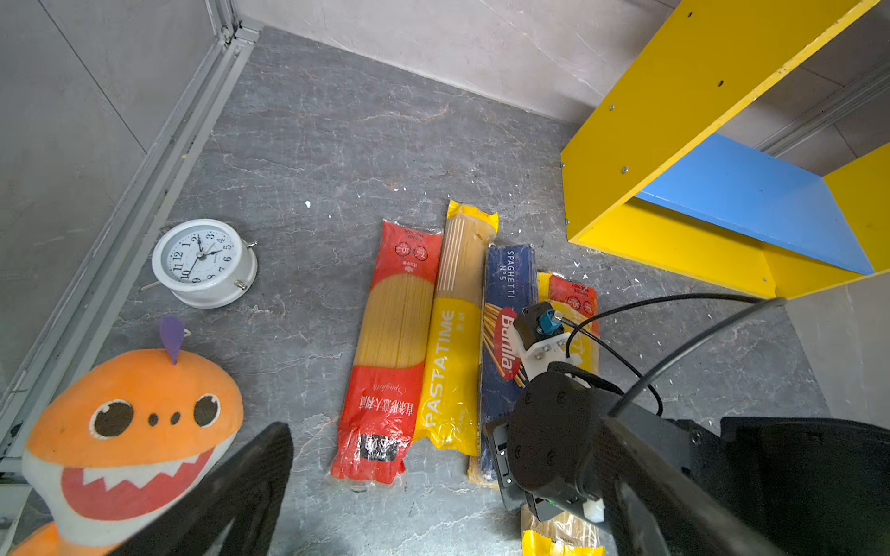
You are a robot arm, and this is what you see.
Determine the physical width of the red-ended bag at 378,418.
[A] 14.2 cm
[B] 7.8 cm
B

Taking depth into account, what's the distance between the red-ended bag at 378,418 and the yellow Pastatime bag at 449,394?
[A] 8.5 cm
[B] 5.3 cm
A

